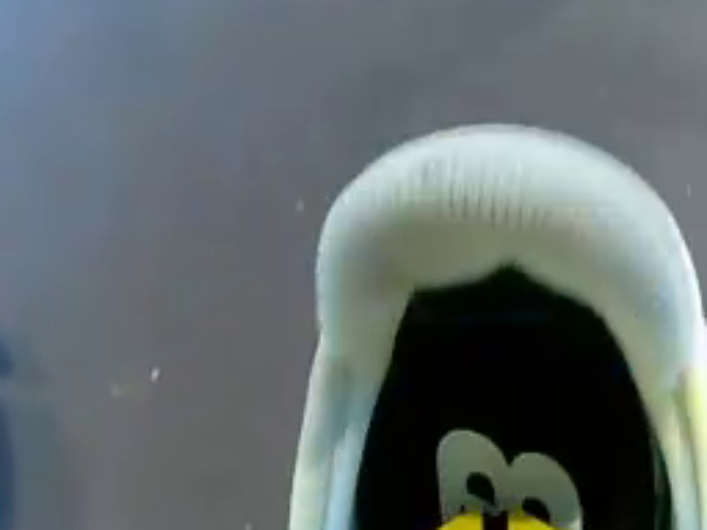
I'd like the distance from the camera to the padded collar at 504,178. about 5.7cm
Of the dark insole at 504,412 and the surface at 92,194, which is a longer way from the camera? the surface at 92,194
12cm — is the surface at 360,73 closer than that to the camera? no
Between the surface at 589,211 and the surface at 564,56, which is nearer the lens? the surface at 589,211
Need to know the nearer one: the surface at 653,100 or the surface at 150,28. the surface at 653,100
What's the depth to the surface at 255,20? about 23.0cm
